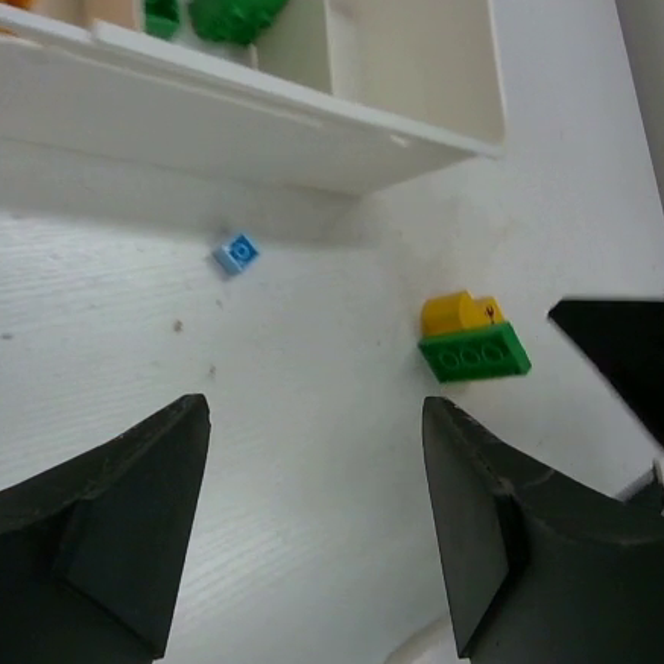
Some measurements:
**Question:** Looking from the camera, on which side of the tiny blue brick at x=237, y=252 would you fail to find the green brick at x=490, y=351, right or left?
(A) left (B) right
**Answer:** A

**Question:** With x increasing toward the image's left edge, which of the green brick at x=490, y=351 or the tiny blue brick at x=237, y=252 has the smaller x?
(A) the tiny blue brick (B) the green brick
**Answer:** B

